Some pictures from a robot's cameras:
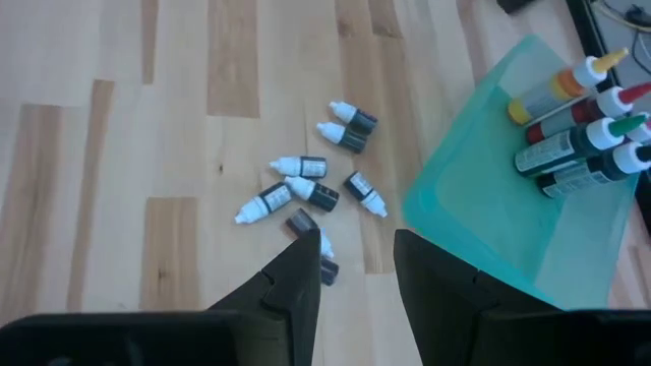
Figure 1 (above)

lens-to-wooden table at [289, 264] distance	7.8 cm
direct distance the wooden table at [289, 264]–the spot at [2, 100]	29.6 cm
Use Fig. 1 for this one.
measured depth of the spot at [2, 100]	24.3 cm
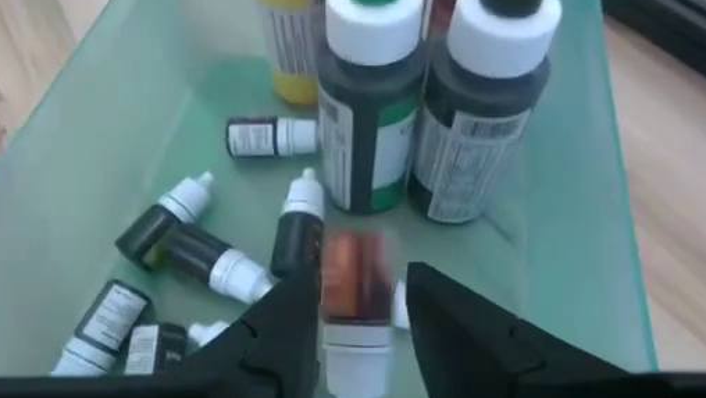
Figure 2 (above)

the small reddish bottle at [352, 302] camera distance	10.6 cm
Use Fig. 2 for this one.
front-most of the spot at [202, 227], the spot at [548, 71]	the spot at [548, 71]
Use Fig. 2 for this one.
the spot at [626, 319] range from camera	11.7 cm
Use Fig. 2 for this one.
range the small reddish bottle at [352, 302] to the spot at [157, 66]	15.8 cm
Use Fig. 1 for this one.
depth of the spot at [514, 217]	36.1 cm
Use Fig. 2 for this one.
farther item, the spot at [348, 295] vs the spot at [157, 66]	the spot at [157, 66]
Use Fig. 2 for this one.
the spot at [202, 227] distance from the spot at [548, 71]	14.4 cm
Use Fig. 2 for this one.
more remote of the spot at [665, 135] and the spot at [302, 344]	the spot at [665, 135]
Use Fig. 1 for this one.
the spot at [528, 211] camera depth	36.9 cm
